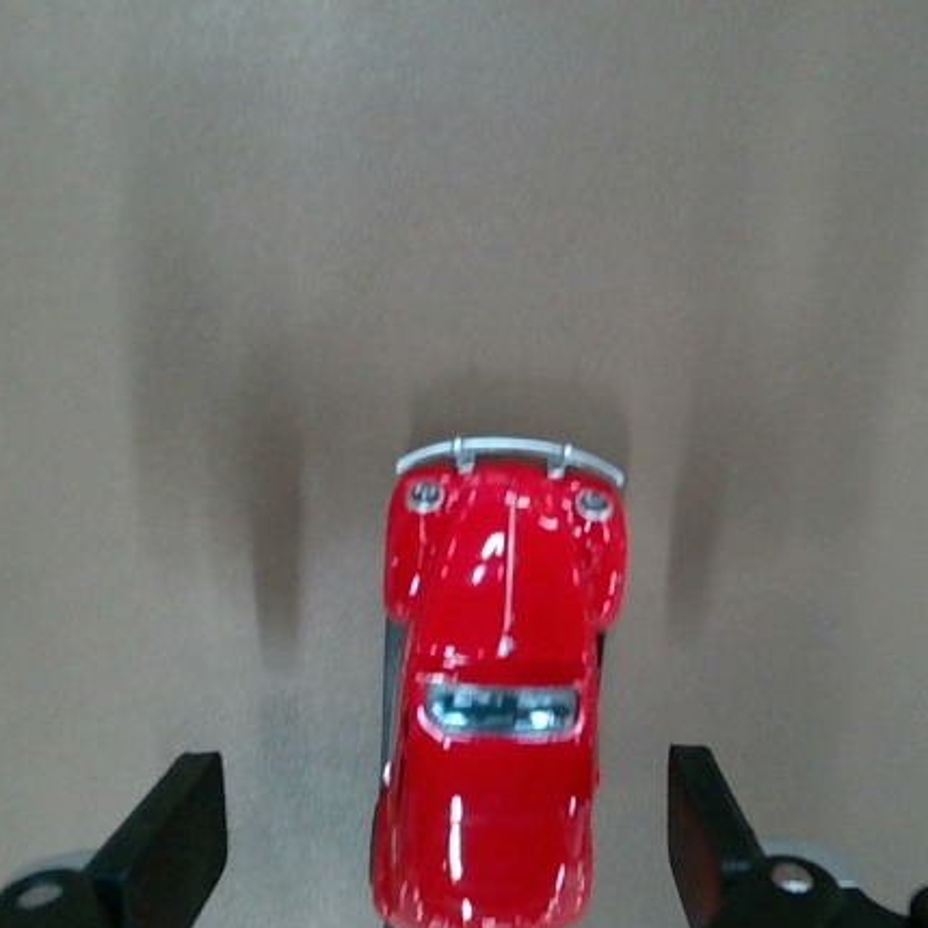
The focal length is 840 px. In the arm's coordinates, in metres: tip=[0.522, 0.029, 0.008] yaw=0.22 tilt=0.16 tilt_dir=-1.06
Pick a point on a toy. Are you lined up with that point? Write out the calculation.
Toy: pixel (492, 710)
Spot straight below the gripper: (449, 774)
Offset right in the image ≈ 0.009 m
Offset up in the image ≈ 0.021 m
Image right, in the arm's axes = (cos(yaw), sin(yaw)) = (cos(0.22), sin(0.22)) = (0.976, 0.218)
Image up, in the arm's axes = (-sin(yaw), cos(yaw)) = (-0.218, 0.976)
Move = offset right × image right + offset up × image up = 0.009 × (0.976, 0.218) + 0.021 × (-0.218, 0.976) = (0.004, 0.022) m
Target = tip + move = (0.522, 0.029) + (0.004, 0.022) = (0.526, 0.051) m
Distance to move = √(0.004² + 0.022²) = 0.022 m
Lined up (within 0.02 m)? 0.022 ≥ 0.02, so no
